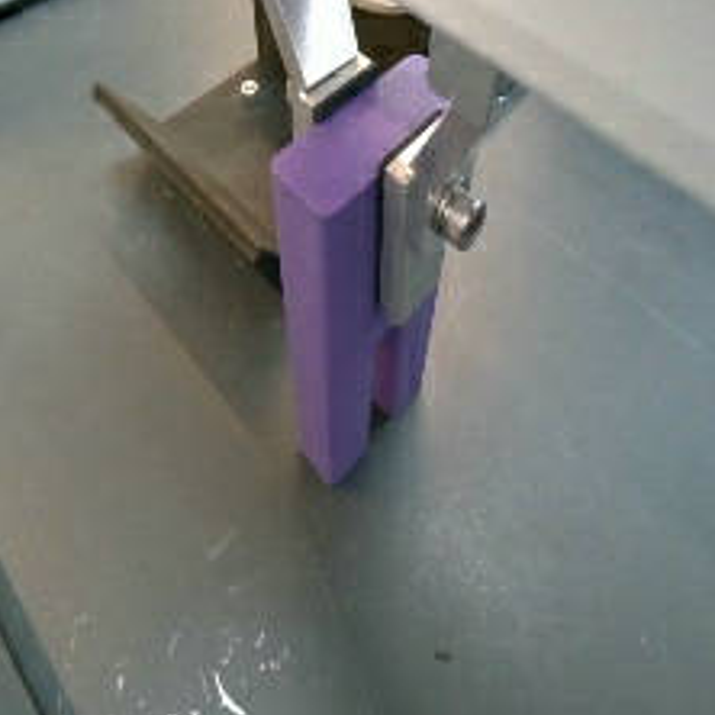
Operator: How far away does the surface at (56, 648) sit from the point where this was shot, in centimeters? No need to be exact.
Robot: 16 centimeters
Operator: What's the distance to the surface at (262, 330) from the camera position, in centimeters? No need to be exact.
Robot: 22 centimeters
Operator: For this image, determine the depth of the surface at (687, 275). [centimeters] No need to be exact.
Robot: 24 centimeters
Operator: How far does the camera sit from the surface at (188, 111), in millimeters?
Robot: 275 millimeters
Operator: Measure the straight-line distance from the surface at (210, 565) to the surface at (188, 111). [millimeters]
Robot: 192 millimeters
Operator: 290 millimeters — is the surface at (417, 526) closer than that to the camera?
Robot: yes
